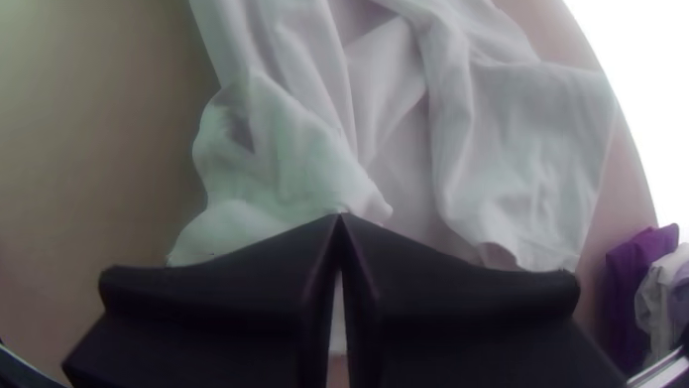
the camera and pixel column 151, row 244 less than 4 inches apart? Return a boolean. False
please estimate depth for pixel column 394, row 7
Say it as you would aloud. Ten inches
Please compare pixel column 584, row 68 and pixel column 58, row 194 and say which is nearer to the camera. Pixel column 58, row 194
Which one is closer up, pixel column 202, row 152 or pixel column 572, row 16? Pixel column 202, row 152
